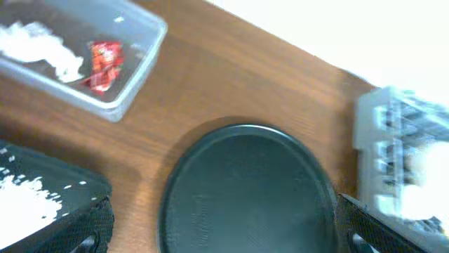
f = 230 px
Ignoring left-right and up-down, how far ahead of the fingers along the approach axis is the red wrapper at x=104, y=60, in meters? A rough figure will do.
0.35 m
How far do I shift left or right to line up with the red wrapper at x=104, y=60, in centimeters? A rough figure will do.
22 cm to the left
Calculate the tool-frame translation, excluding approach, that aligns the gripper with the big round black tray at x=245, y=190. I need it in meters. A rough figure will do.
0.04 m to the right, then 0.23 m down
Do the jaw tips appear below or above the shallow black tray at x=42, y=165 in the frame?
below
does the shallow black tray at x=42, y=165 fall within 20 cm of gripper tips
no
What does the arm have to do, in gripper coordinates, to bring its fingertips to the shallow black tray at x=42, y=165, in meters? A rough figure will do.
0.28 m to the left, then 0.13 m down, then 0.21 m forward
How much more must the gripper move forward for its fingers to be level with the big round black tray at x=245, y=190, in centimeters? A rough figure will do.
27 cm
